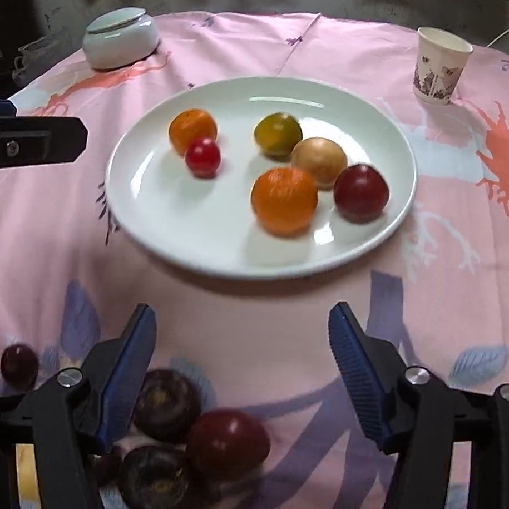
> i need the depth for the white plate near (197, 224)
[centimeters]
25.6 cm.
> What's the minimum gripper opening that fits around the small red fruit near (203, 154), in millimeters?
29 mm.
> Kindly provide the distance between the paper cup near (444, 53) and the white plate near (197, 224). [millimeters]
326 mm.
